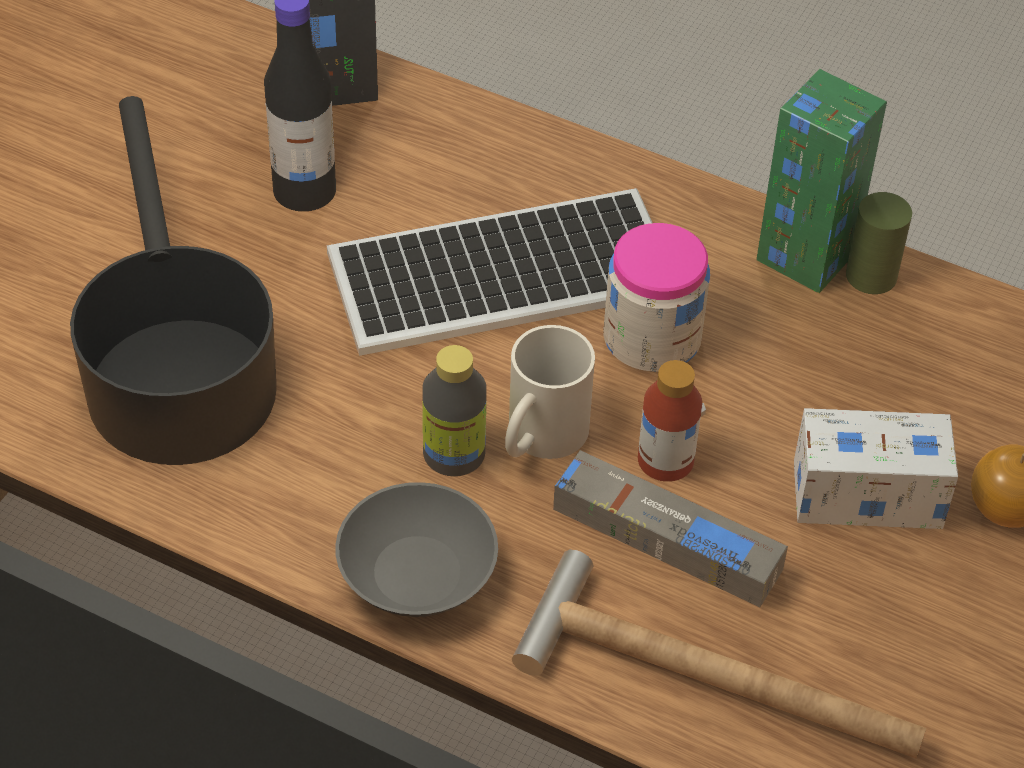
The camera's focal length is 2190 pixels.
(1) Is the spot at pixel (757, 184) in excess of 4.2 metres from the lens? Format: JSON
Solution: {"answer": false}
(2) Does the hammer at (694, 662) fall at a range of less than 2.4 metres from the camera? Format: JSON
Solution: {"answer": true}
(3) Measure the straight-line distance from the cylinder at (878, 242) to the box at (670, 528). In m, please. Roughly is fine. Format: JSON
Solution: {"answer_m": 0.4}
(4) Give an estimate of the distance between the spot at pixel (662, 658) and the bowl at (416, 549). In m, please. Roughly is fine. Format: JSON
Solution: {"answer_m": 0.2}
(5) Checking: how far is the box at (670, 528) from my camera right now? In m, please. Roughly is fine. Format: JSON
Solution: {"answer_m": 1.8}
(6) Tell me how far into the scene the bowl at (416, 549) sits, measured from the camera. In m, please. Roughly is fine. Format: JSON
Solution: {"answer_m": 1.8}
